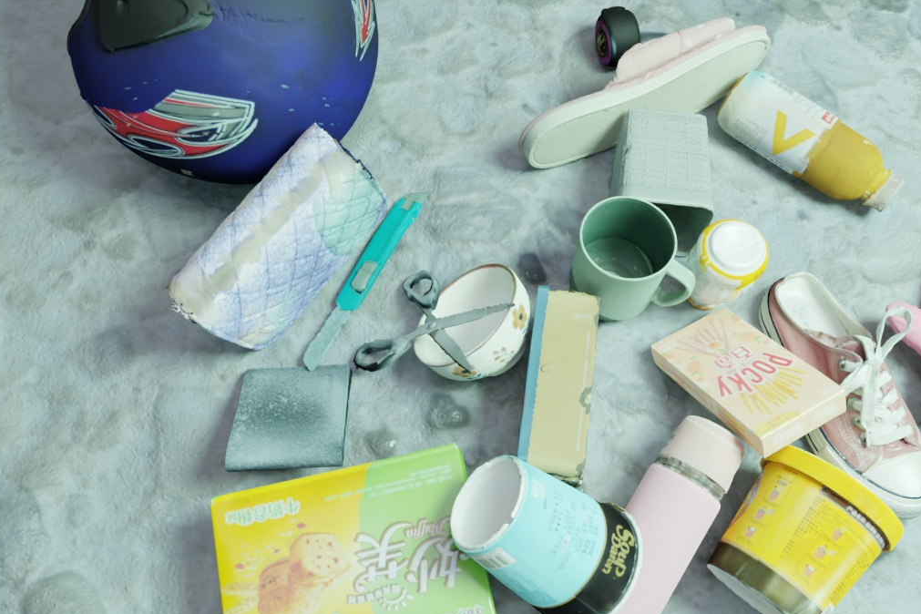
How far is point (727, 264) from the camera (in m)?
0.729
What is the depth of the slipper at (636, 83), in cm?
83.4
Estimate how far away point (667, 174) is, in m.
0.763
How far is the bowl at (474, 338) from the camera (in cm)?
74.9
